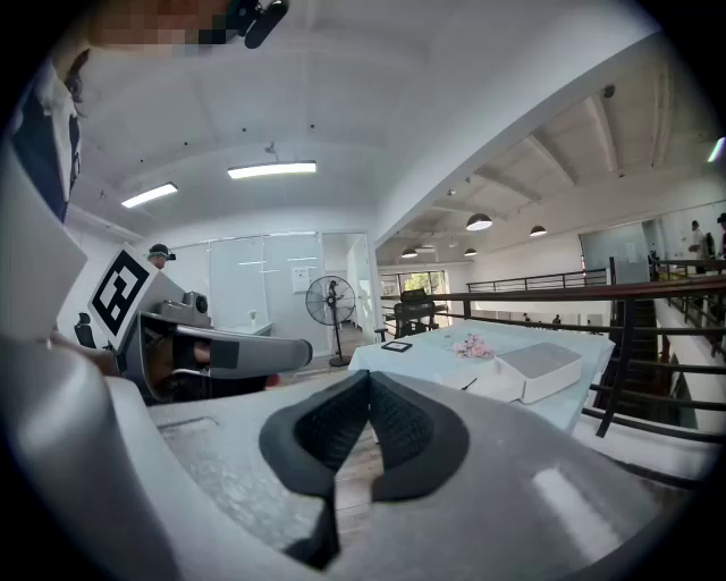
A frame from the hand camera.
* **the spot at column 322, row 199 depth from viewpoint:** 125.4 in
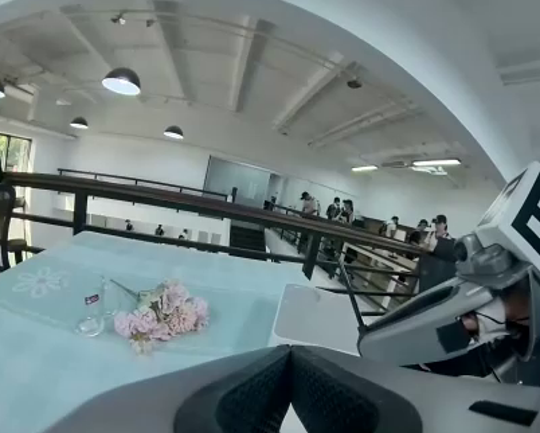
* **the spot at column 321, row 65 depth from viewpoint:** 117.1 in
